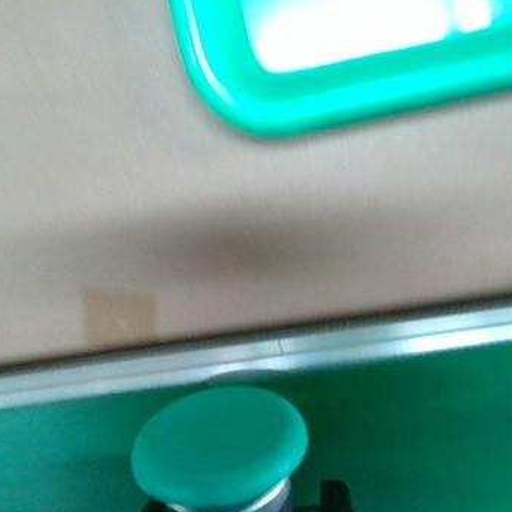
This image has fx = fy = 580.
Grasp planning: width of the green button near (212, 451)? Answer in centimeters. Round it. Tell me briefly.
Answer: The green button near (212, 451) measures 4 centimeters across.
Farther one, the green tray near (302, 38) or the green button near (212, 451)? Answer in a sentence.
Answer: Out of the green tray near (302, 38) and the green button near (212, 451), the one further from the camera is the green tray.
